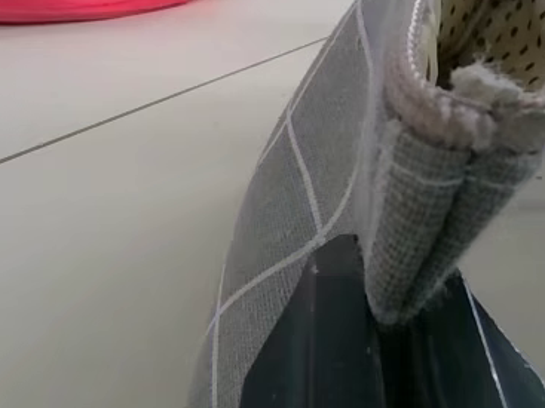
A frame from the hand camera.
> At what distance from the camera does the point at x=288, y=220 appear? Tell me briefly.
The point at x=288, y=220 sits 12.3 centimetres from the camera.
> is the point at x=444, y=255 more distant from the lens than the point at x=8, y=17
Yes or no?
No
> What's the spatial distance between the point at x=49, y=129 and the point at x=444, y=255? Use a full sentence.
The point at x=49, y=129 and the point at x=444, y=255 sit about 25.5 centimetres from each other.
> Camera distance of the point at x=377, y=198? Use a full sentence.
The distance between the lens and the point at x=377, y=198 is 6.2 centimetres.
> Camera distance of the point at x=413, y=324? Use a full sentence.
The distance from the camera to the point at x=413, y=324 comes out to 6.5 centimetres.
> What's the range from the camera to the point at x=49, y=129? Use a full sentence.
Looking through the camera, the point at x=49, y=129 is about 28.2 centimetres away.
